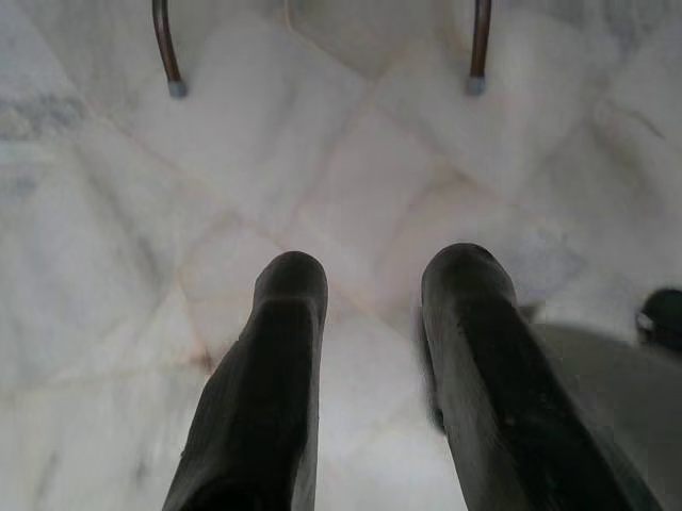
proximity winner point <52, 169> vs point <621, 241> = Point <621, 241>.
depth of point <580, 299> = 60.1 centimetres.
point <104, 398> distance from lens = 68.9 centimetres.
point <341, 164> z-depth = 64.2 centimetres.
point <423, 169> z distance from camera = 62.8 centimetres.
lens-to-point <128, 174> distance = 69.0 centimetres.
